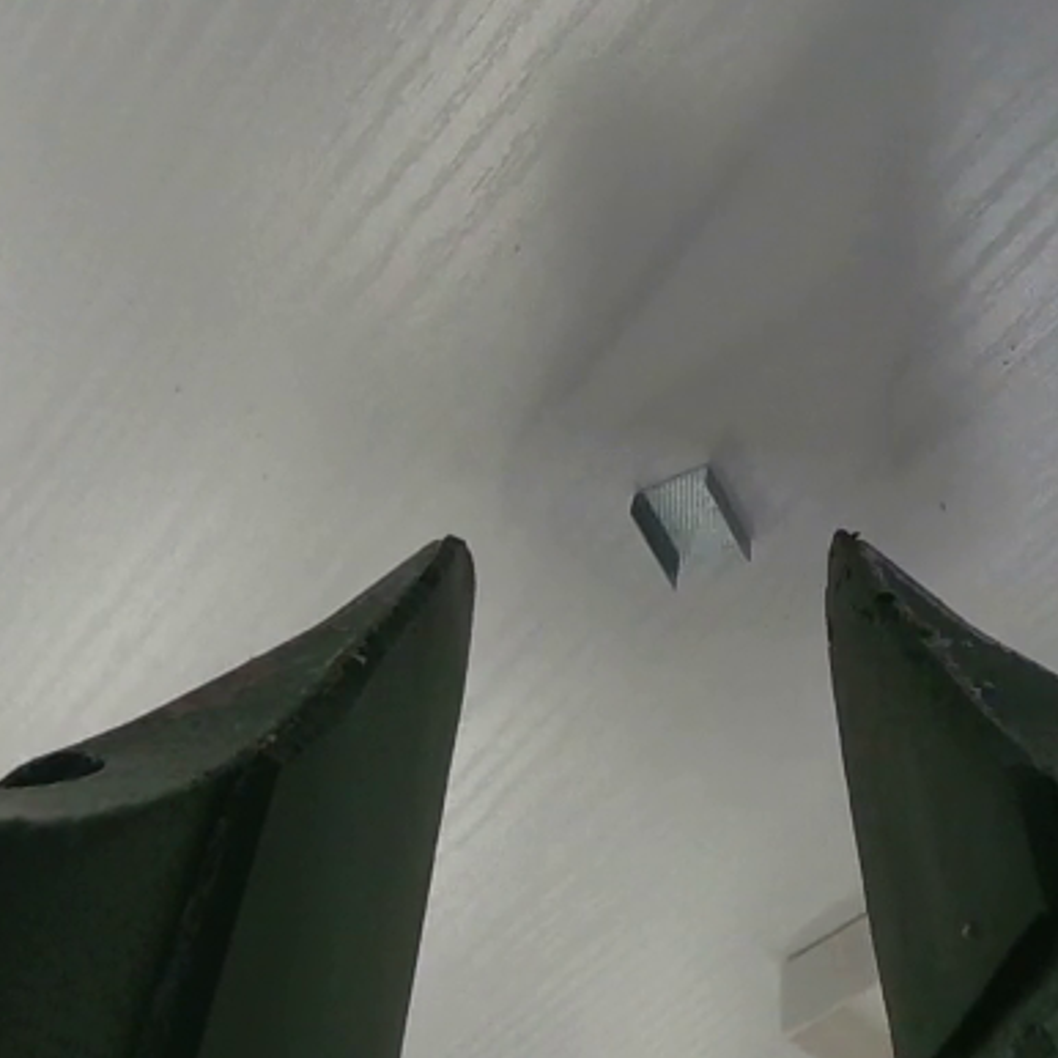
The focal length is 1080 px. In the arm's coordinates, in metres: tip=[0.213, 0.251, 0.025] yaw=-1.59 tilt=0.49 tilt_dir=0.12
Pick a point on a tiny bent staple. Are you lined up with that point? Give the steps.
Tiny bent staple: pixel (689, 524)
Going straight down, the gripper lands at: (655, 515)
Error right in the picture ~ 0.006 m
Error up in the picture ~ -0.002 m
Picture right, in the arm's axes = (cos(yaw), sin(yaw)) = (cos(-1.59), sin(-1.59)) = (-0.019, -1.000)
Picture up, in the arm's axes = (-sin(yaw), cos(yaw)) = (1.000, -0.019)
Move = error right * picture right + error up * picture up = 0.006 * (-0.019, -1.000) + (-0.002) * (1.000, -0.019) = (-0.002, -0.006) m
Target = tip + move = (0.213, 0.251) + (-0.002, -0.006) = (0.211, 0.245) m
Distance to move = sqrt((-0.002)**2 + (-0.006)**2) = 0.006 m
Lined up (within 0.02 m)? 0.006 < 0.02, so yes
